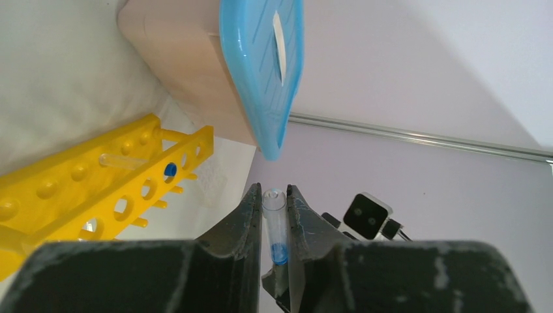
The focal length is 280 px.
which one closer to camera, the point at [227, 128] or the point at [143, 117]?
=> The point at [143, 117].
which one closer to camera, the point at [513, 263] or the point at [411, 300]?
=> The point at [411, 300].
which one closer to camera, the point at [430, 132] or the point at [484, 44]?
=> The point at [484, 44].
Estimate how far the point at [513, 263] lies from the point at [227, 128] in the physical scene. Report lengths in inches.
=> Approximately 35.1 in.
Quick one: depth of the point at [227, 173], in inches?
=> Approximately 27.8 in.
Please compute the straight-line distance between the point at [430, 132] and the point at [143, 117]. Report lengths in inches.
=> Approximately 34.6 in.
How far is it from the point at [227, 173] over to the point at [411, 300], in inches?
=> Approximately 27.3 in.
